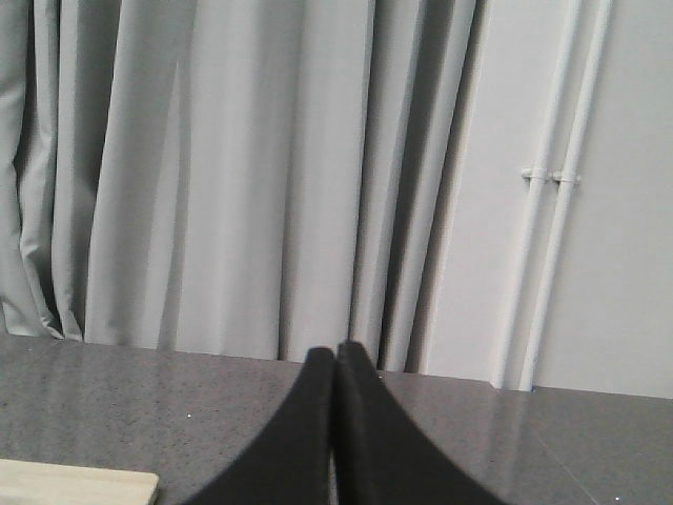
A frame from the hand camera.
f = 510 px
Estimate the true distance between the surface at (393, 42) and the surface at (287, 359). Use a full sentence.
Answer:
The segment joining the surface at (393, 42) and the surface at (287, 359) has a length of 51.7 cm.
Say how far the surface at (513, 449) is from the surface at (439, 326). Use a full sentence.
Answer:
The distance of the surface at (513, 449) from the surface at (439, 326) is about 22.9 cm.
distance from camera to the surface at (287, 359)? Use a full sentence.
Answer:
From the viewpoint of this photo, the surface at (287, 359) is 84.0 cm away.
What's the camera's distance to the surface at (367, 153)? Use a full sentence.
Answer:
The surface at (367, 153) has a depth from the camera of 78.2 cm.
What distance is the surface at (82, 436) from the camera at? Use a full sentence.
Answer:
From the viewpoint of this photo, the surface at (82, 436) is 55.4 cm away.
Which has the larger distance to the camera, the surface at (393, 42) or the surface at (513, 449)? Use a full sentence.
Answer:
Seen from the camera, of the surface at (393, 42) and the surface at (513, 449) the further one is the surface at (393, 42).
